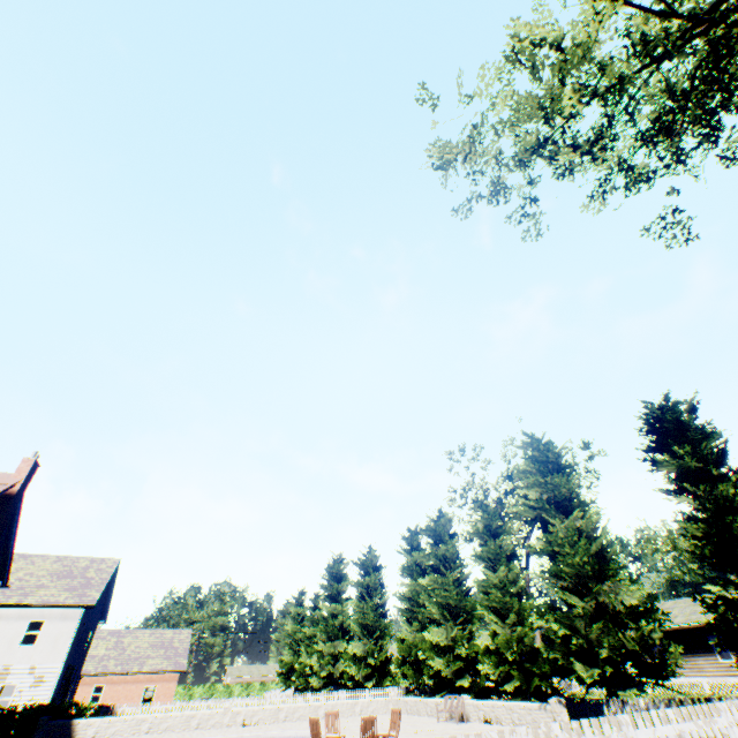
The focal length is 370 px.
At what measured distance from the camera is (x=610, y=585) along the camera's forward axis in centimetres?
1738

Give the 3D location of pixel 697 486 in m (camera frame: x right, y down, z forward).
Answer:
(14.24, 5.08, 16.02)

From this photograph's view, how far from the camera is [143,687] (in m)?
40.5

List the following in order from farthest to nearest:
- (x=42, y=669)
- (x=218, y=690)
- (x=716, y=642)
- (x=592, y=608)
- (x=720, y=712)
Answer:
(x=218, y=690) > (x=42, y=669) > (x=592, y=608) > (x=716, y=642) > (x=720, y=712)

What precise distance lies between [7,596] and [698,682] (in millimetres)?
53235

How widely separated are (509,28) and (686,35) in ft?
17.9

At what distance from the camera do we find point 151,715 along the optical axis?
2041 centimetres

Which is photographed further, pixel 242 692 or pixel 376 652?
pixel 242 692

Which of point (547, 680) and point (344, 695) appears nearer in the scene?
point (547, 680)

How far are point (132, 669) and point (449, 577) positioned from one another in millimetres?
40058

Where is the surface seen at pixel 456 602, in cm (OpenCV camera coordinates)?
(587, 1573, 2486)

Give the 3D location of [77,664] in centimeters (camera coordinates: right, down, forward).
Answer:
(-2403, 2441, 3045)

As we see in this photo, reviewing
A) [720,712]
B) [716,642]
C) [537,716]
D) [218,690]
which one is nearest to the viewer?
[720,712]

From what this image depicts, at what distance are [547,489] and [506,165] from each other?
16.7 meters

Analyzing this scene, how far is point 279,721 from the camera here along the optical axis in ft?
73.5

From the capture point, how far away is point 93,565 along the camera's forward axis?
32719 mm

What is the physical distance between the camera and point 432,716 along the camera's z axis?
21359 millimetres

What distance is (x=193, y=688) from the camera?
7306 centimetres

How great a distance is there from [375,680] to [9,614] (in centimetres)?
2840

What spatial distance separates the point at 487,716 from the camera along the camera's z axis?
59.0ft

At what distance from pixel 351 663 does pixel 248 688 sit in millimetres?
65813

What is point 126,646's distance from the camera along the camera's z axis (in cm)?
4384

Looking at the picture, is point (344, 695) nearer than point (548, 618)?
No
